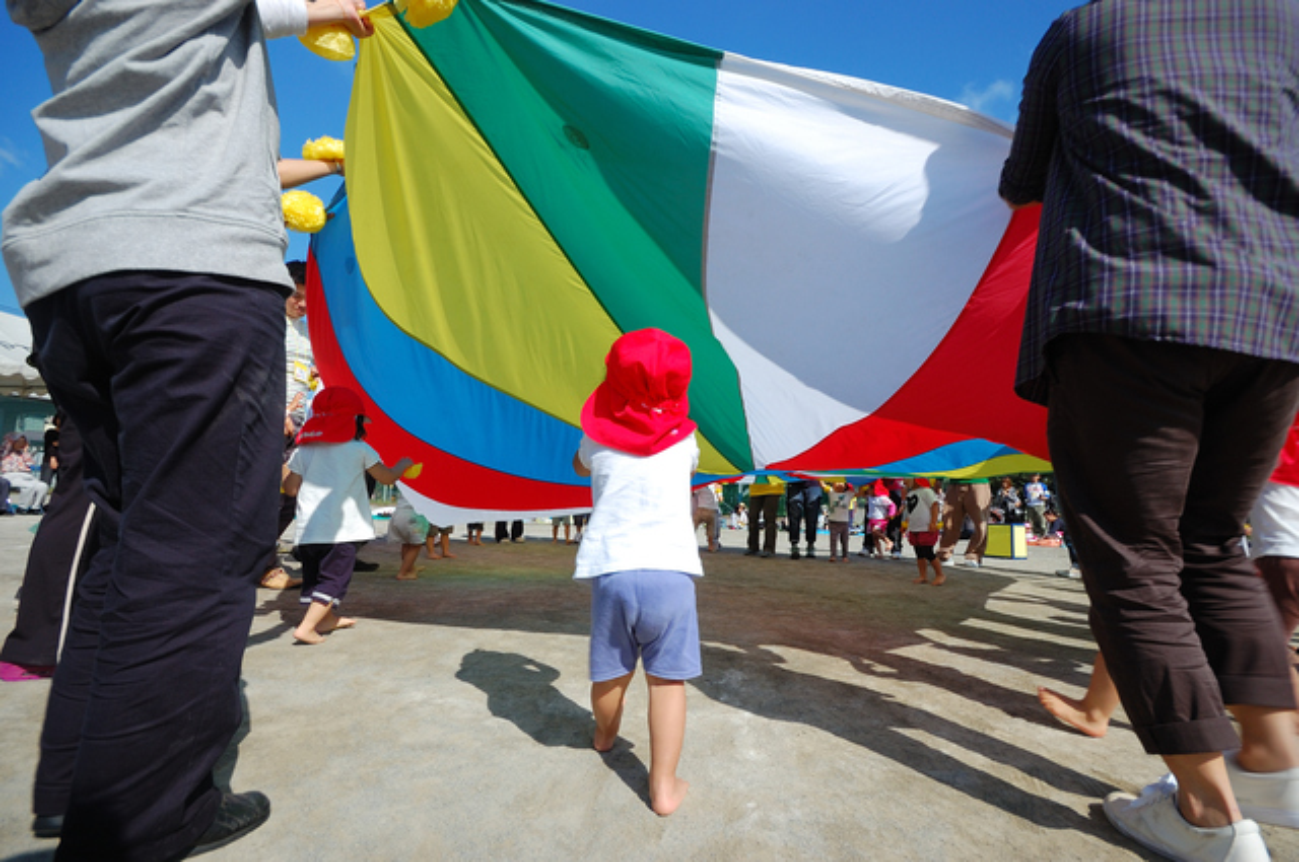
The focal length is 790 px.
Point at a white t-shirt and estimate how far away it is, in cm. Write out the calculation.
Pixel: (638, 512)
Opposite edges: (630, 570), (646, 457)
Size in pixels = √((646 − 630)² + (570 − 457)²) = 114 px
Actual size ≈ 22.2 cm
Distance = focal length × actual size ÷ size in pixels = 790 × 22.2 ÷ 114 = 153.8 cm
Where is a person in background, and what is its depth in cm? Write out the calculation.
Pixel: (333, 506)
Opposite edges: (319, 641), (344, 388)
Size in pixels = √((344 − 319)² + (641 − 388)²) = 254 px
Actual size ≈ 83.0 cm
Distance = focal length × actual size ÷ size in pixels = 790 × 83.0 ÷ 254 = 258.1 cm
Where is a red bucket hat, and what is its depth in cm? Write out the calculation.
Pixel: (642, 394)
Opposite edges: (622, 451), (664, 333)
Size in pixels = √((664 − 622)² + (451 − 333)²) = 125 px
Actual size ≈ 24.7 cm
Distance = focal length × actual size ÷ size in pixels = 790 × 24.7 ÷ 125 = 156.1 cm
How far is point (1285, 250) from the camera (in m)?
1.126
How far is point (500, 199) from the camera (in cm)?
240.9
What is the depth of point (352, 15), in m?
1.258
